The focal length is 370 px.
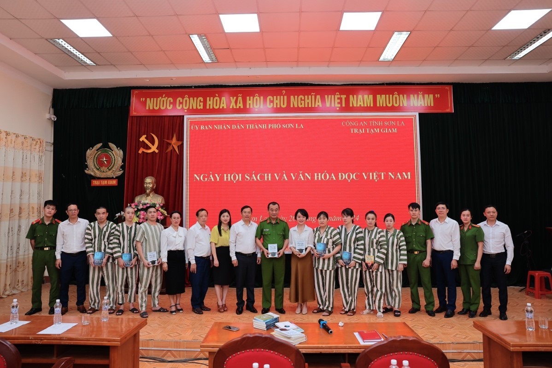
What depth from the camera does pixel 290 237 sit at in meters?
4.93

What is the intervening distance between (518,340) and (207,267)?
3546 millimetres

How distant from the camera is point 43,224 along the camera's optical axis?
4.86 meters

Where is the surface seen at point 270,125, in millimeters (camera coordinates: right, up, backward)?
(-94, 1051, -6562)

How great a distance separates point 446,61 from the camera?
599 centimetres

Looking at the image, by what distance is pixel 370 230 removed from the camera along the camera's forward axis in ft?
15.6

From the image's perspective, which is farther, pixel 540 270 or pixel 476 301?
pixel 540 270

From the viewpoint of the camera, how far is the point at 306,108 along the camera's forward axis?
6.55 metres

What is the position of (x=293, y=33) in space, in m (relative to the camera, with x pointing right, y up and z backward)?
(0.24, 2.05, -5.00)

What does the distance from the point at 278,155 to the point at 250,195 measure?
2.84 feet

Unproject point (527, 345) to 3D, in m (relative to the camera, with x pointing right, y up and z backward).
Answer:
(1.59, -1.03, -2.33)

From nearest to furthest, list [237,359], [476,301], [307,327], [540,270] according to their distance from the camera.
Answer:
[237,359] < [307,327] < [476,301] < [540,270]

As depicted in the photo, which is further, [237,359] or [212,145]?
[212,145]

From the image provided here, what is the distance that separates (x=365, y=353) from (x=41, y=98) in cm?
723

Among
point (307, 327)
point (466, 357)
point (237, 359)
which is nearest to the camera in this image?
point (237, 359)

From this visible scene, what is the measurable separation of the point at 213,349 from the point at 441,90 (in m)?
6.05

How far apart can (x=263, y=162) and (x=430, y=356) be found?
16.7 feet

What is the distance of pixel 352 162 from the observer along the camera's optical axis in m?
6.47

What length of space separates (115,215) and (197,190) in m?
1.66

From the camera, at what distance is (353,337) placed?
2.56 metres

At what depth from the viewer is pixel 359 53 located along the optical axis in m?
5.67

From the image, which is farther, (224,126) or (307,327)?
(224,126)

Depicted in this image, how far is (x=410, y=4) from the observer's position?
4320 millimetres
